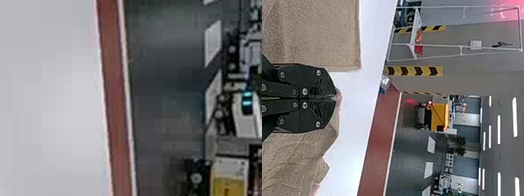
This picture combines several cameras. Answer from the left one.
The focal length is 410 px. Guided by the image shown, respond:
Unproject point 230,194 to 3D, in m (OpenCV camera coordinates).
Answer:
(1.185, 1.189, 5.217)

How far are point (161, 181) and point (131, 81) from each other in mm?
1393

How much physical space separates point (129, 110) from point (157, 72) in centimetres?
89.4

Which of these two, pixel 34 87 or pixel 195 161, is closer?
pixel 34 87

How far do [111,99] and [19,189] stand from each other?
2.60 metres

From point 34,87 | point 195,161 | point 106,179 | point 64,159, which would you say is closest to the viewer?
point 34,87

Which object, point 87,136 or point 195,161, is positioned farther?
point 195,161

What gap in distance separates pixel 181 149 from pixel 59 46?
4905 mm

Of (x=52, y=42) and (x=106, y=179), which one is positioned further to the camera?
(x=106, y=179)

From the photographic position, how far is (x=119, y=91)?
9.877 ft

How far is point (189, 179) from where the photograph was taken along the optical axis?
18.319ft

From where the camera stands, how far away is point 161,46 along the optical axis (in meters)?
4.11

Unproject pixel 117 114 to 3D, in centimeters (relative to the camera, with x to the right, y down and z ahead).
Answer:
(-10.4, 11.7, 299.4)

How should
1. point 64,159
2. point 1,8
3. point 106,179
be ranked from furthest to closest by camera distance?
point 106,179
point 64,159
point 1,8

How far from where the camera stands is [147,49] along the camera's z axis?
3.69 m

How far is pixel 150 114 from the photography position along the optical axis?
12.385 ft

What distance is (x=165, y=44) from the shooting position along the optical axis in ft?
13.98

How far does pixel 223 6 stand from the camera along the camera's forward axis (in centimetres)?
842.7

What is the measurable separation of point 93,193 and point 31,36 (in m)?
0.18

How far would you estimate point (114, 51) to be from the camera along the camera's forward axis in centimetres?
290.8

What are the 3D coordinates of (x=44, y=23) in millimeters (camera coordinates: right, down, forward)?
(-67, -58, 314)

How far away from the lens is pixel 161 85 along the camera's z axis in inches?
162.82

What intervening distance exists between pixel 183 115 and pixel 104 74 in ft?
8.50
